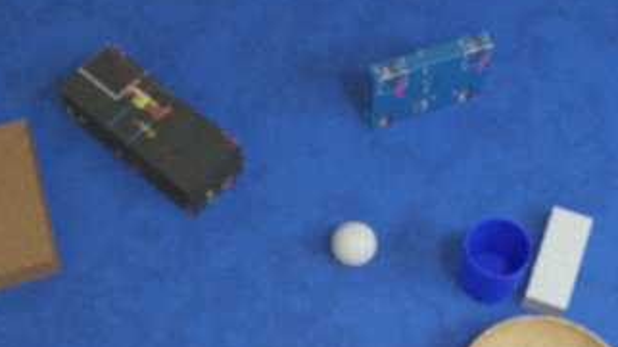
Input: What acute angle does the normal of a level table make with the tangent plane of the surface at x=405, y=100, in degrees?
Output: 0
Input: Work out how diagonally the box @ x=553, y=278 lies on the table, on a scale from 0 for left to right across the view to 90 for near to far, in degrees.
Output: 68
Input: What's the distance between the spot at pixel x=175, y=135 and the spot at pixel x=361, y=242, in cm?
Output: 19.0
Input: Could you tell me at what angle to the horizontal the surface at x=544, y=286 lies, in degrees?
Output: 0
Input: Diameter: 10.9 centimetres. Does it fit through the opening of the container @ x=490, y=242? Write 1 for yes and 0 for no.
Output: 0
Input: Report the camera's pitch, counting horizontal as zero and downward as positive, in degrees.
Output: 61
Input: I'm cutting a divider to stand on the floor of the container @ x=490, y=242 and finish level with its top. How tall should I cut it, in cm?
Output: 6.2
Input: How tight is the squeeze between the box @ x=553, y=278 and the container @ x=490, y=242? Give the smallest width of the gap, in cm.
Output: 0.9
